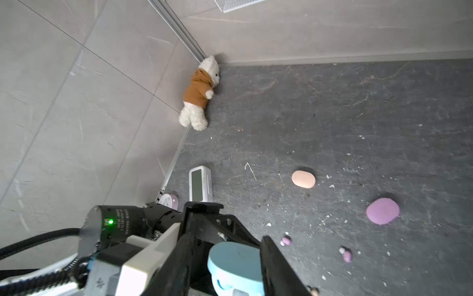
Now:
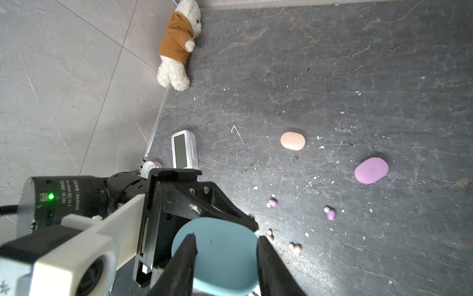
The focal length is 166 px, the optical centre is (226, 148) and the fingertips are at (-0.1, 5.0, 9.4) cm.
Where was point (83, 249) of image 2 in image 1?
[149, 259]
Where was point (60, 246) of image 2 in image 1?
[134, 256]
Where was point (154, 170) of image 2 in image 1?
[188, 203]
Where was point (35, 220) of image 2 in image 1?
[100, 240]
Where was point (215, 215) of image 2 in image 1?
[237, 241]
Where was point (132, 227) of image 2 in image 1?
[171, 249]
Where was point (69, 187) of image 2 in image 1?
[122, 215]
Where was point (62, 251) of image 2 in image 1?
[137, 259]
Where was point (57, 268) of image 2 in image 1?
[137, 270]
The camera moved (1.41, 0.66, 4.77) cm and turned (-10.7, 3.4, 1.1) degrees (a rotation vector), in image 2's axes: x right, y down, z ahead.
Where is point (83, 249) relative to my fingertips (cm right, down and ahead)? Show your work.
In image 1: (149, 259)
Lens distortion: small
With the camera's turn undone = (149, 259) rotated by (10.7, -3.4, -1.1) degrees = (147, 222)
Disparity in x = 147 - 83 = 64 px
Pixels from centre = 147 - 226 = -79 px
Depth = (focal length * move right - pixels from centre * move ahead) / disparity = (166 * 1.41 - (-79) * 4.77) / 64 = (234.06 - (-376.83)) / 64 = 610.89 / 64 = 9.5 cm
Right of the camera: about -8.2 cm
Down from the camera: about 5.4 cm
Offset = (right, down, depth) - fingertips = (-8.2, 5.4, 9.5) - (-0.1, 5.0, 9.4) = (-8.1, 0.4, 0.1) cm
Would the fingertips close on that exact spot? no
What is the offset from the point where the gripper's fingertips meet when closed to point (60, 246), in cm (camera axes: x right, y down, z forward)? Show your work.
In image 1: (134, 256)
Lens distortion: small
With the camera's turn undone = (134, 256) rotated by (10.7, -3.4, -1.1) degrees = (132, 221)
Disparity in x = 132 - 60 = 72 px
Pixels from centre = 132 - 226 = -94 px
Depth = (focal length * move right - pixels from centre * move ahead) / disparity = (166 * 1.41 - (-94) * 4.77) / 72 = (234.06 - (-448.38)) / 72 = 682.44 / 72 = 9.5 cm
Right of the camera: about -9.5 cm
Down from the camera: about 5.2 cm
Offset = (right, down, depth) - fingertips = (-9.5, 5.2, 9.5) - (-0.1, 5.0, 9.4) = (-9.4, 0.2, 0.1) cm
Would the fingertips close on that exact spot? no
